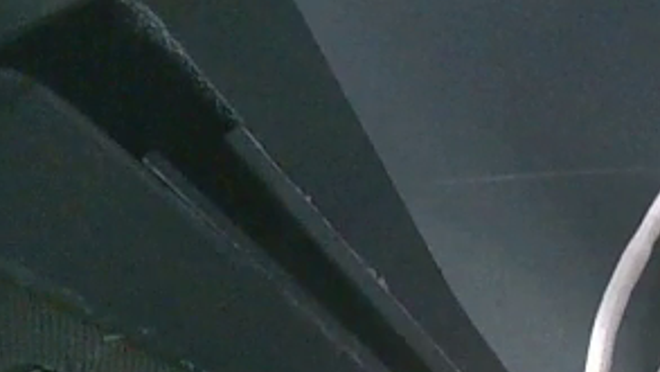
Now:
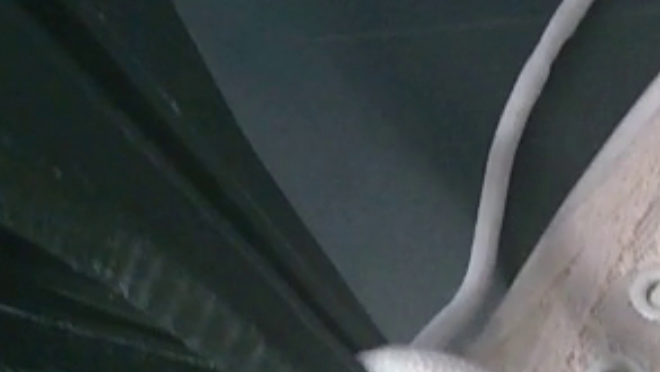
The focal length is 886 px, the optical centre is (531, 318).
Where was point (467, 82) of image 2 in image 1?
[570, 226]
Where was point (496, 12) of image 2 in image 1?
[598, 162]
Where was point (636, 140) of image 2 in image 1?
out of view
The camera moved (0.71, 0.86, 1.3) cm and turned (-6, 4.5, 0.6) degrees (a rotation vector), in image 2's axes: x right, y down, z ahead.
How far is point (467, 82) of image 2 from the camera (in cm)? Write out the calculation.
In image 1: (570, 226)
Lens distortion: small
Without the rotation = (570, 226) rotated by (6, -4.5, -0.6) degrees = (499, 131)
Disparity in y = 131 − 82 = 49 px
Pixels from centre = 131 − 318 = -187 px
Depth = (focal length × move down − pixels from centre × move ahead) ÷ disparity = (886 × 0.86 − (-187) × 1.3) ÷ 49 = (761.96 − (-243.1)) ÷ 49 = 1005.06 ÷ 49 = 20.5 cm
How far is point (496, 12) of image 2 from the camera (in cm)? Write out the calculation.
In image 1: (598, 162)
Lens distortion: small
Without the rotation = (598, 162) rotated by (6, -4.5, -0.6) degrees = (527, 64)
Disparity in y = 64 − 12 = 52 px
Pixels from centre = 64 − 318 = -254 px
Depth = (focal length × move down − pixels from centre × move ahead) ÷ disparity = (886 × 0.86 − (-254) × 1.3) ÷ 52 = (761.96 − (-330.2)) ÷ 52 = 1092.16 ÷ 52 = 21.0 cm
